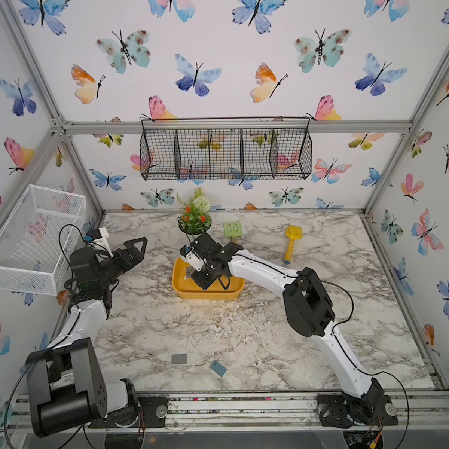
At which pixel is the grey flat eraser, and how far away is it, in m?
(177, 358), 0.852 m
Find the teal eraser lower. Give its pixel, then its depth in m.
(216, 366), 0.830 m
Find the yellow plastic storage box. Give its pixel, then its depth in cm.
(186, 288), 99.6 cm
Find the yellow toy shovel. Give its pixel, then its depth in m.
(293, 233), 1.125 m
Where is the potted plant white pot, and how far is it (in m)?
(195, 217), 0.983 m
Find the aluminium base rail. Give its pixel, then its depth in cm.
(423, 411), 76.4 cm
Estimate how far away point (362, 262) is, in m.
1.069
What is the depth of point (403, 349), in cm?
86.2
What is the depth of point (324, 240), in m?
1.140
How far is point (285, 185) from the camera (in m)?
1.186
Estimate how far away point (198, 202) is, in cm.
103.3
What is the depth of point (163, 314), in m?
0.938
